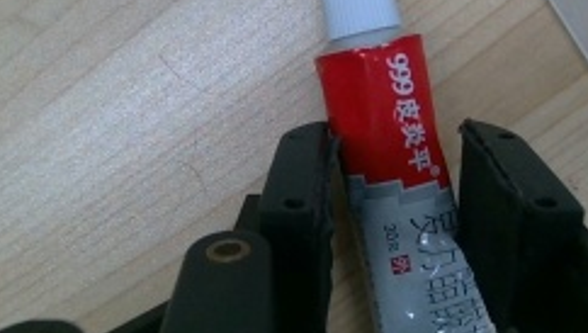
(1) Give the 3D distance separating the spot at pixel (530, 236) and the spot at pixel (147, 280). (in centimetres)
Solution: 8.2 centimetres.
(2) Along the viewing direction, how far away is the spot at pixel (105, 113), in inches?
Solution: 4.5 inches.
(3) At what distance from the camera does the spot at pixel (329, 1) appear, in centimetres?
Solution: 8.8 centimetres.
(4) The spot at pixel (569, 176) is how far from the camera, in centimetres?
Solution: 11.2 centimetres.
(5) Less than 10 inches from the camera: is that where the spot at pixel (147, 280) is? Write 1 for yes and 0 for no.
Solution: 1
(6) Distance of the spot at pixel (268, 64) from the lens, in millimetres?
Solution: 112 millimetres.
